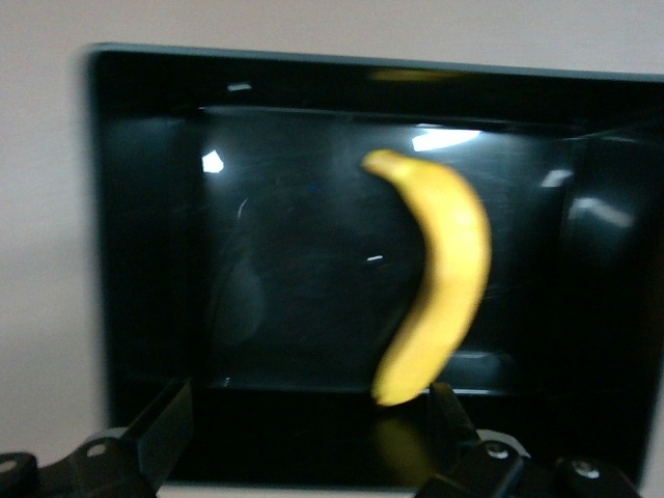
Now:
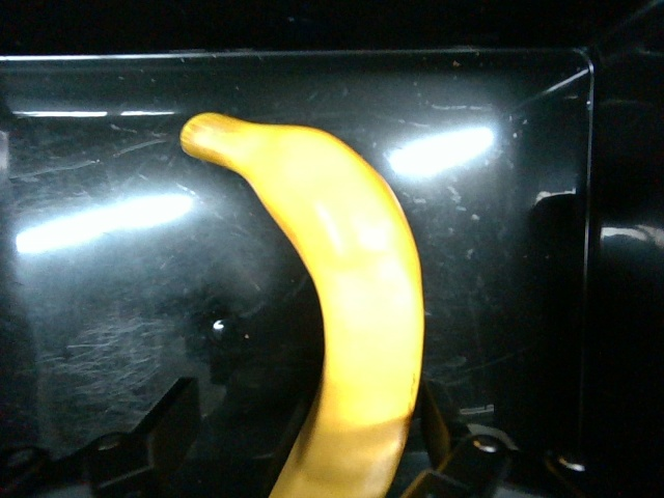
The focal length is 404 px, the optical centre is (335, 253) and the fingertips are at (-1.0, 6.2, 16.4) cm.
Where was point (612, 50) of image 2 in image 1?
[600, 128]
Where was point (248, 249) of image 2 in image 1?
[386, 217]
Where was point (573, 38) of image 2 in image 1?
[573, 120]
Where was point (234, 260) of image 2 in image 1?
[378, 222]
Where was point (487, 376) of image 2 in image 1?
[508, 295]
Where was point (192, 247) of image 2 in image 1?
[355, 213]
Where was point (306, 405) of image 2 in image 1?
[410, 298]
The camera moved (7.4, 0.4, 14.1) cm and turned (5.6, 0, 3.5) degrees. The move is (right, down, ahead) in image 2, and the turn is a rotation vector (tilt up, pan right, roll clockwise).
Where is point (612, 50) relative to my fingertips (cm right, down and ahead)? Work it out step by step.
In image 1: (600, 128)
Lens distortion: small
Without the rotation = (600, 128) rotated by (-5.6, 0, -3.5) degrees = (586, 155)
Disparity in y = 155 - 50 = 105 px
Pixels from centre = 155 - 253 = -98 px
Depth = (focal length · move down - pixels from centre · move ahead) / disparity = (404 · 0.4 - (-98) · 14.1) / 105 = (161.6 - (-1381.8)) / 105 = 1543.4 / 105 = 14.7 cm
Right of the camera ≈ 10.2 cm
Down from the camera ≈ -7.5 cm
Offset = (right, down, depth) - fingertips = (10.2, -7.5, 14.7) - (-1.0, 6.2, 16.4) = (11.2, -13.7, -1.7) cm
Between the fingers? no
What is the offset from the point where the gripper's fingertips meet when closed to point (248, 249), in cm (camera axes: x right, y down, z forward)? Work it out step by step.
In image 1: (386, 217)
Lens distortion: small
Without the rotation = (386, 217) rotated by (-5.6, 0, -3.5) degrees = (385, 254)
Disparity in x = 385 - 248 = 137 px
Pixels from centre = 385 - 335 = 50 px
Depth = (focal length · move right - pixels from centre · move ahead) / disparity = (404 · 7.4 - 50 · 14.1) / 137 = (2989.6 - 705) / 137 = 2284.6 / 137 = 16.7 cm
Right of the camera = (x - centre x) · depth / focal length = (248 - 335) · 16.7 / 404 = -3.6 cm
Down from the camera = (y - centre y) · depth / focal length = (249 - 253) · 16.7 / 404 = -0.2 cm
Offset = (right, down, depth) - fingertips = (-3.6, -0.2, 16.7) - (-1.0, 6.2, 16.4) = (-2.6, -6.4, 0.3) cm
Between the fingers? no
